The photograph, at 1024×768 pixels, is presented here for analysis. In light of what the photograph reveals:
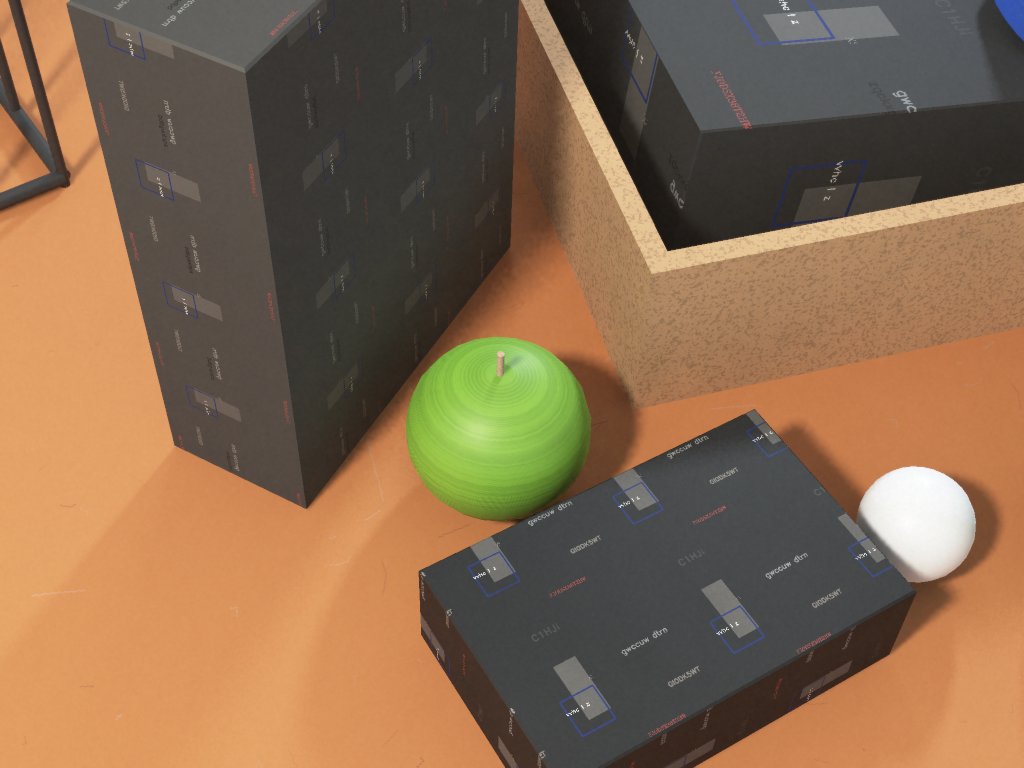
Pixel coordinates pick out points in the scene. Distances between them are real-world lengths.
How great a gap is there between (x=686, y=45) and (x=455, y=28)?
131mm

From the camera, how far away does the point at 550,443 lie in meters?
0.499

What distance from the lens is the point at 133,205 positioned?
45.5 centimetres

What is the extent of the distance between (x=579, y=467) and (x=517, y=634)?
7.8 centimetres

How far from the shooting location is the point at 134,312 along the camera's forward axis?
23.51 inches

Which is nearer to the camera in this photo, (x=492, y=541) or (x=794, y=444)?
(x=492, y=541)

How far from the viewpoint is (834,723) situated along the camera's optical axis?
0.489 metres

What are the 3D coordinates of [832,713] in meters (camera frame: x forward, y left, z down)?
(0.492, -0.106, 0.109)

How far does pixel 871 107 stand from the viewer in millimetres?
575

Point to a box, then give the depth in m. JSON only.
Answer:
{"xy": [663, 608], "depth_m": 0.467}

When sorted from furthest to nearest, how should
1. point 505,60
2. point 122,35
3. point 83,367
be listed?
point 83,367 → point 505,60 → point 122,35

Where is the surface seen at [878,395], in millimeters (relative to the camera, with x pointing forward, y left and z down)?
(579, -142, 4)

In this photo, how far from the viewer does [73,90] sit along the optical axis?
26.90 inches

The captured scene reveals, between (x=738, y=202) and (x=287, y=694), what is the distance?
0.844ft

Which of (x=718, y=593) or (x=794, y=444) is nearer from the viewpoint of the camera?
(x=718, y=593)

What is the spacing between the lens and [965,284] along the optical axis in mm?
571

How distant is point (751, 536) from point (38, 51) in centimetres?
42.3

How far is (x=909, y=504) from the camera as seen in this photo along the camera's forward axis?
1.639ft
